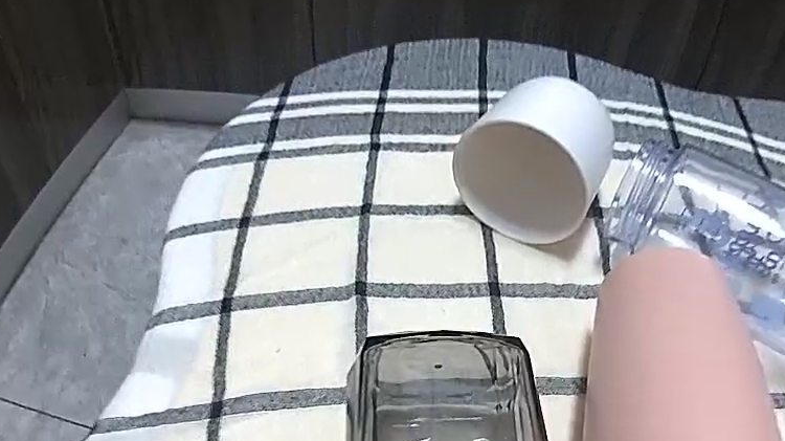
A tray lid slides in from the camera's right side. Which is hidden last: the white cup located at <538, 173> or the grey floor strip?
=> the grey floor strip
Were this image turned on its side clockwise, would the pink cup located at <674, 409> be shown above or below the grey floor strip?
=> below
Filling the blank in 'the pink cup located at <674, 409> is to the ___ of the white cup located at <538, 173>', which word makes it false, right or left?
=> left
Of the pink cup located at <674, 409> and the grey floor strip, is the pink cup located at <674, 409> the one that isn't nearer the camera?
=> no
